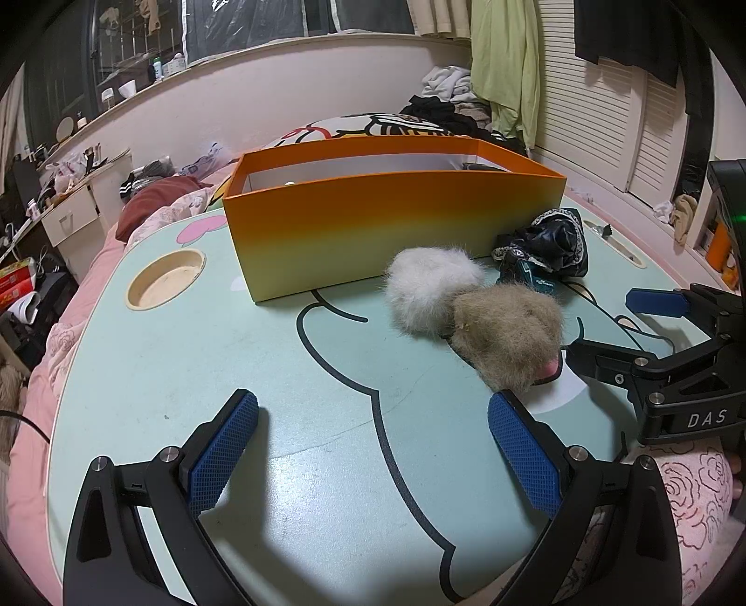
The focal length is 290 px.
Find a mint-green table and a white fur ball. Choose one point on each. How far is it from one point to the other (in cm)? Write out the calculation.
Mint-green table: pixel (163, 354), depth ≈ 13.6 cm
White fur ball: pixel (429, 289), depth ≈ 13.0 cm
Gap in the image plane ≈ 15.4 cm
Depth gap = 13.6 - 13.0 = 0.6 cm
Straight-line distance = √(gap in the image plane² + depth gap²) = √(15.4² + 0.6²) = 15.4 cm
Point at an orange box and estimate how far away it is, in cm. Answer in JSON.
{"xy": [373, 219], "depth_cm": 15.1}
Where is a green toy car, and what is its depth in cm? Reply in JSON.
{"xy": [525, 271], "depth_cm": 14.4}
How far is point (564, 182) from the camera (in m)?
0.169
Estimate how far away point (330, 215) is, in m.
0.141
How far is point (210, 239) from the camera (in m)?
0.230
